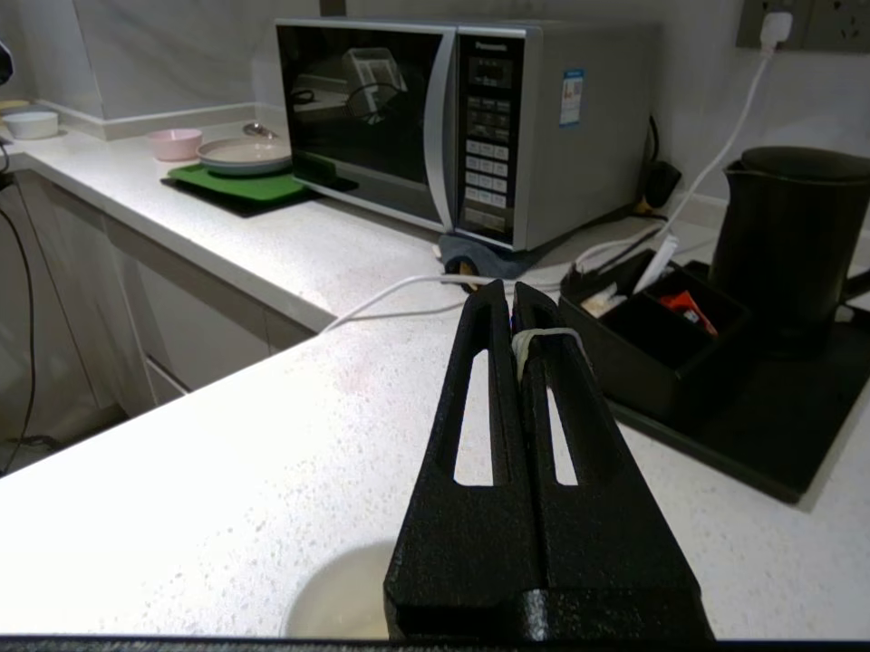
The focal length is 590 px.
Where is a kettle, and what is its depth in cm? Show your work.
Pixel: (802, 188)
Edges: (797, 354), (828, 151)
Size in the image = √((828 - 797)² + (354 - 151)²) = 205 px
True size ≈ 19.7 cm
Distance = focal length · true size / size in the image = 590 · 19.7 / 205 = 56.7 cm
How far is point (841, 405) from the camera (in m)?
0.518
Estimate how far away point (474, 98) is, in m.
0.697
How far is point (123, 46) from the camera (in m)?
1.337
